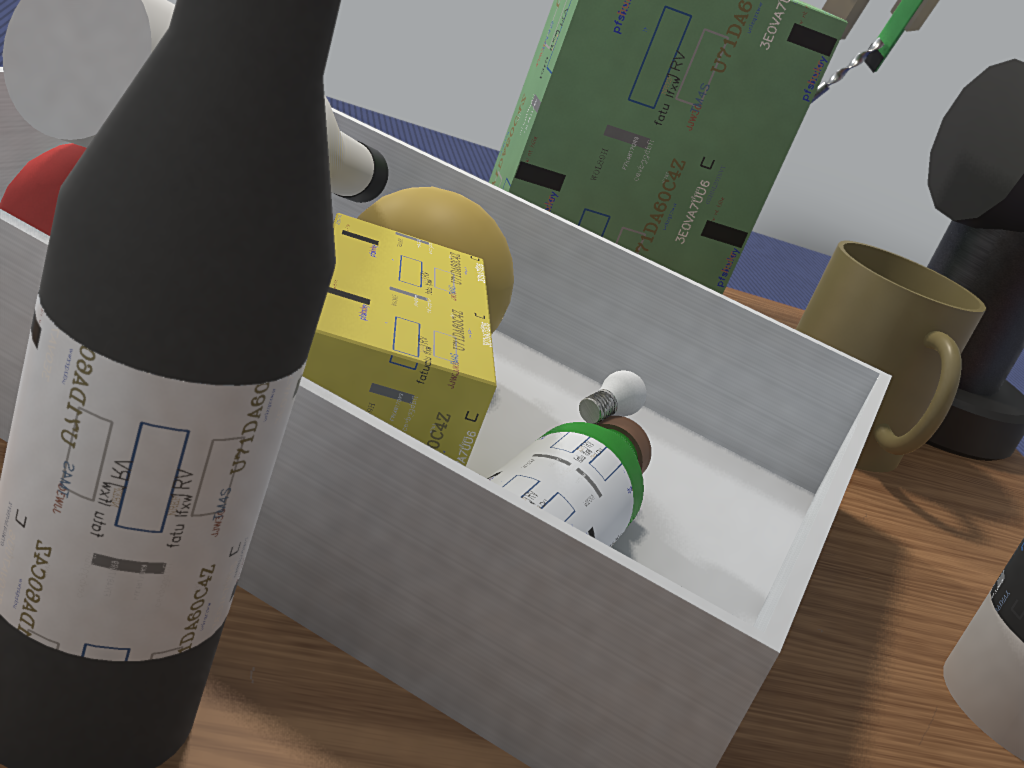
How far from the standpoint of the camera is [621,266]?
1.982ft

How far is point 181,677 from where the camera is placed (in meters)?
0.283

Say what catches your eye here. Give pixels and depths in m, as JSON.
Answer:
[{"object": "bulb", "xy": [614, 397], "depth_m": 0.490}]

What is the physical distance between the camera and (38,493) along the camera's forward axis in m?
0.252

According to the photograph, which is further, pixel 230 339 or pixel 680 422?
pixel 680 422

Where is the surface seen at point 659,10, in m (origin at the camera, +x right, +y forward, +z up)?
(0.085, 0.669, 0.216)

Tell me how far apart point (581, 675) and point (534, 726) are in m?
0.025

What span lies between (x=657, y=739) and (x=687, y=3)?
0.475 meters

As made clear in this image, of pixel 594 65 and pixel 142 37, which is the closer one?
pixel 142 37

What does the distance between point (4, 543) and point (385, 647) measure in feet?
0.418

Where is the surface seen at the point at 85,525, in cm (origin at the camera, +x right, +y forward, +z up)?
(-9.2, 25.0, -3.1)

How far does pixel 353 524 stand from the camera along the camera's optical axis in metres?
0.347

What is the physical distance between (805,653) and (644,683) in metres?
0.158

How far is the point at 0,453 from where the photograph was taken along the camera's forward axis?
389 millimetres

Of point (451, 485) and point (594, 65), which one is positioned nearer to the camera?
point (451, 485)

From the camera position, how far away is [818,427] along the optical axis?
58.4cm

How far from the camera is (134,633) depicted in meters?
0.265

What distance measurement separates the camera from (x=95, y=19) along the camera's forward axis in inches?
15.33
